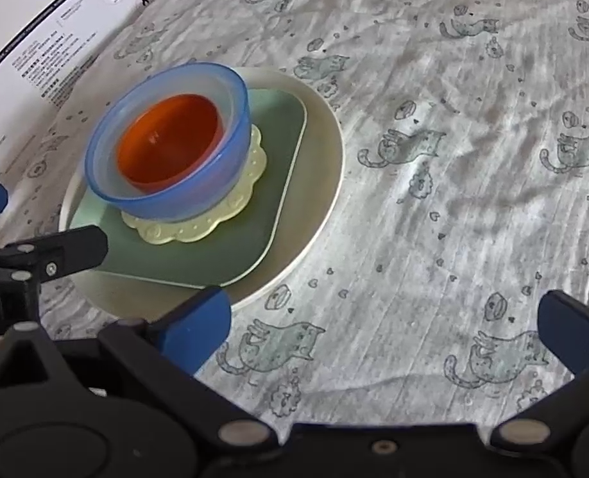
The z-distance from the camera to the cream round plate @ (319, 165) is 25.6 cm.
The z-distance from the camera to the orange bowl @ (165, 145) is 27.3 cm.
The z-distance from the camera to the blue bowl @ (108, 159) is 26.2 cm.
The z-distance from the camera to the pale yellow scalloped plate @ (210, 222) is 25.9 cm.
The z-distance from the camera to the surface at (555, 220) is 22.6 cm.
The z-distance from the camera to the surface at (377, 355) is 21.6 cm.
